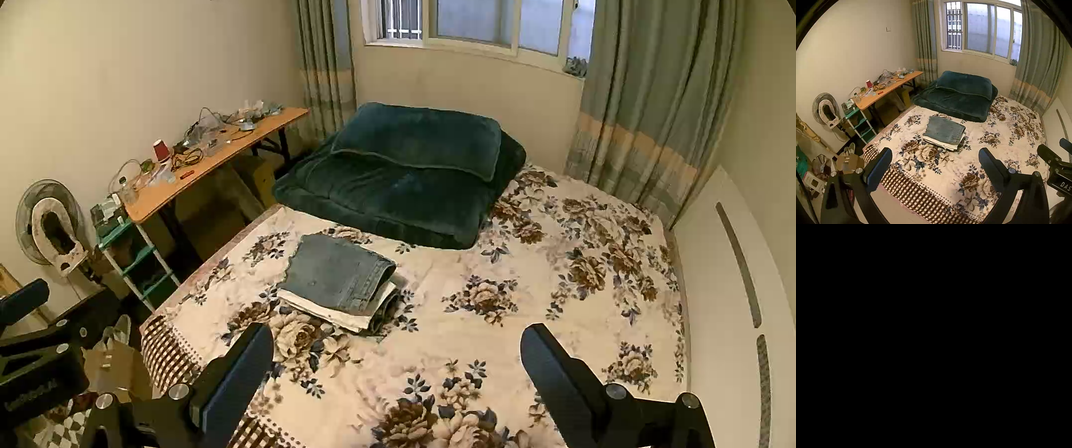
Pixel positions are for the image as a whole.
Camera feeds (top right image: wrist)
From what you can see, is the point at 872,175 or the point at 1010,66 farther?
the point at 1010,66

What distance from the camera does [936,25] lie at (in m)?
1.484

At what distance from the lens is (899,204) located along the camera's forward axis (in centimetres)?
58.9

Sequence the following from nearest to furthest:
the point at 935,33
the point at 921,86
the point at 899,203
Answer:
the point at 899,203
the point at 935,33
the point at 921,86

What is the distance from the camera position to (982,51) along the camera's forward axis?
4.912ft

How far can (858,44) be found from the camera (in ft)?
3.448

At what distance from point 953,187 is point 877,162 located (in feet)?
2.442

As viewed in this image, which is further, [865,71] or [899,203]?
[865,71]

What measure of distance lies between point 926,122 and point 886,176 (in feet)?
2.164

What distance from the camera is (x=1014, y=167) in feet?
2.213

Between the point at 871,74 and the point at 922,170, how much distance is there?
64.77 inches

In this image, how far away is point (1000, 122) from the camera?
3.462 feet

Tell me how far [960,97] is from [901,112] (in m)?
1.230

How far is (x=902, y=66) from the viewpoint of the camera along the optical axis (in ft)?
6.319

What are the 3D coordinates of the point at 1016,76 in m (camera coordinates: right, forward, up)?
(1.286, 1.213, 0.639)

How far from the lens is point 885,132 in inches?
44.15

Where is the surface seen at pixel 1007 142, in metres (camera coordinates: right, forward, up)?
(0.741, 0.868, -0.244)

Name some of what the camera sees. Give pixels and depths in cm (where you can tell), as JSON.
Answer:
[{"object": "fan", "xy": [824, 108]}, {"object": "green shelf", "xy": [859, 124], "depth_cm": 123.6}, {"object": "floral bed", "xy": [994, 155]}, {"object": "pillow", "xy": [967, 83], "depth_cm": 119.5}, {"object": "cluttered wooden desk", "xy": [887, 89], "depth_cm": 134.2}]
